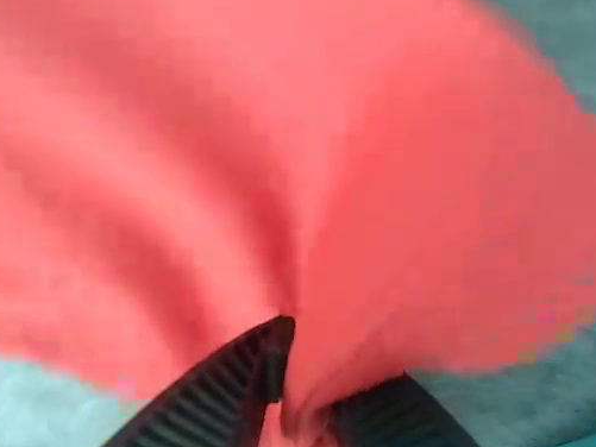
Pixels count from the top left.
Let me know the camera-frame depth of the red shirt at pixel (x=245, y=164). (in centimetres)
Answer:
About 12.7cm.
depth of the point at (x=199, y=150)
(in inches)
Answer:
About 5.0in.
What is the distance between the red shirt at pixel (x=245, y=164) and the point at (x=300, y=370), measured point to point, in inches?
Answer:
About 1.9in.
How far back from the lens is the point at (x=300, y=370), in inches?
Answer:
About 4.6in.
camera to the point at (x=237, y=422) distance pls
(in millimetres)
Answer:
About 95mm.
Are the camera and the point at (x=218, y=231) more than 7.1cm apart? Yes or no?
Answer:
Yes.
